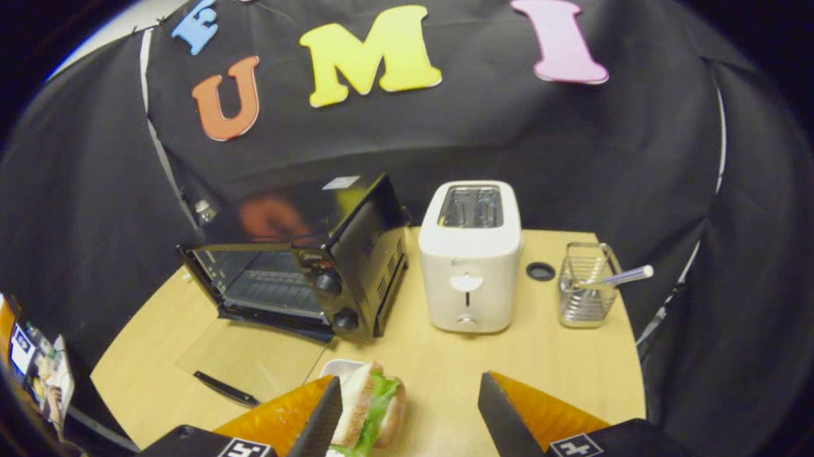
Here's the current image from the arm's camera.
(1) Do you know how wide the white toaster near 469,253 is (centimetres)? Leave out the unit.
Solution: 11.8
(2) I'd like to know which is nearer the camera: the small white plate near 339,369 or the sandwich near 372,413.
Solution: sandwich
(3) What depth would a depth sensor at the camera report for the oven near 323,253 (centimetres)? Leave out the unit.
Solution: 30.7
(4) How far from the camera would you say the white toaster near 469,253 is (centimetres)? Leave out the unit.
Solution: 31.8
